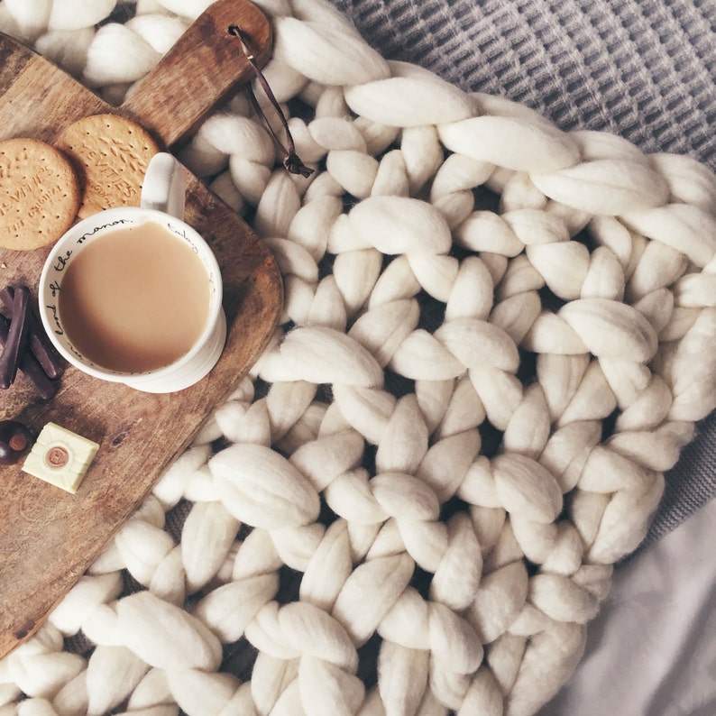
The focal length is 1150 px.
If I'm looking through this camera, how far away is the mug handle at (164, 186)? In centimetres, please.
57.5

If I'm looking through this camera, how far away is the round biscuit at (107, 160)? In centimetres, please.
63.1

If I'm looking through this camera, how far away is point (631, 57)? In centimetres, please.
72.0

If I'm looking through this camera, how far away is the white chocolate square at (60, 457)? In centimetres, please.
60.5

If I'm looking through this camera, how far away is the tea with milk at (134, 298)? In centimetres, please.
61.9

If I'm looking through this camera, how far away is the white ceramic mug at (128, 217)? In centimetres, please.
59.4

